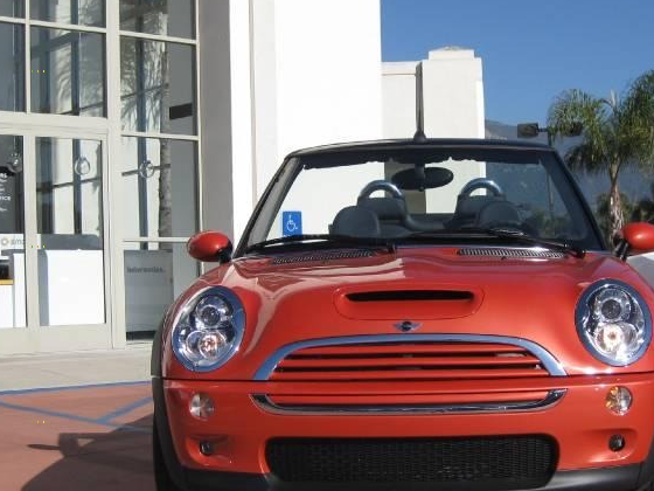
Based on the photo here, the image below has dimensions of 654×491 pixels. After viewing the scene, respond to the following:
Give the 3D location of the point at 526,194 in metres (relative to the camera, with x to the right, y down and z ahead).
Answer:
(0.89, -0.23, 5.01)

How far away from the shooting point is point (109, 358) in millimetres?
12571

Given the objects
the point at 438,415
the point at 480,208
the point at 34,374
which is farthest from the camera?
the point at 34,374

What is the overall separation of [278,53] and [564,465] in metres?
11.8

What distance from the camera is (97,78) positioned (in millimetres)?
13987

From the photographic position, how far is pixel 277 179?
17.5ft

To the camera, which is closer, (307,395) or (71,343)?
(307,395)

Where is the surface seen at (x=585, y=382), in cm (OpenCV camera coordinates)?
(82, 43, 351)

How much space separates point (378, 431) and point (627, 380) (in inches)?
32.5

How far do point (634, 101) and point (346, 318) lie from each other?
3061 centimetres

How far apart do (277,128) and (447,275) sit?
11.0 m

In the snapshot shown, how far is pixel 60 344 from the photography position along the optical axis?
1325 centimetres

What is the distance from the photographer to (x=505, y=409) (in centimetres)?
347

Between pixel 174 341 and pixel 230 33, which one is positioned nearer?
pixel 174 341

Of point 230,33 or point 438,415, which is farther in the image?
point 230,33

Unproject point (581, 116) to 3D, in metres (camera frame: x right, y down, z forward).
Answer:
(7.47, -3.79, 32.95)

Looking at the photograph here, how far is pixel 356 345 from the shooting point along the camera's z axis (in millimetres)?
3568

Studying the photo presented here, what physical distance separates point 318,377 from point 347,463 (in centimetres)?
29

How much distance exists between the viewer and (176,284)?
1454cm

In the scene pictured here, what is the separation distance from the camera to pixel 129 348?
13.8m

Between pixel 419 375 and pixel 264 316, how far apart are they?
579 millimetres

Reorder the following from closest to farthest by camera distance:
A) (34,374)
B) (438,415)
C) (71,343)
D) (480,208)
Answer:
(438,415), (480,208), (34,374), (71,343)

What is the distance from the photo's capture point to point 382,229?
4922 millimetres
